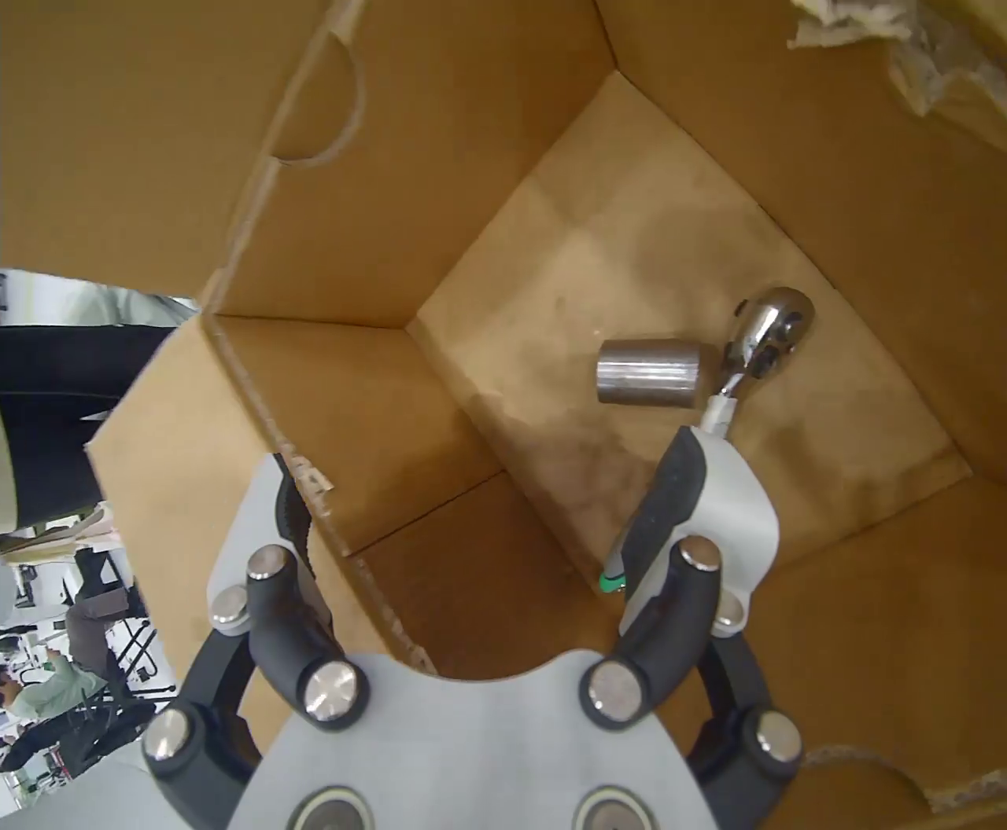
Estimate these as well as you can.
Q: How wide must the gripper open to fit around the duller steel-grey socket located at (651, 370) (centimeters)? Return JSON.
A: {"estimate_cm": 3.9}
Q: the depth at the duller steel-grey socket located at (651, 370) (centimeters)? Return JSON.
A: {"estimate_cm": 20.9}
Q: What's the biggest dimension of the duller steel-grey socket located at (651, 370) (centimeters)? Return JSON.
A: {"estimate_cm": 7.0}
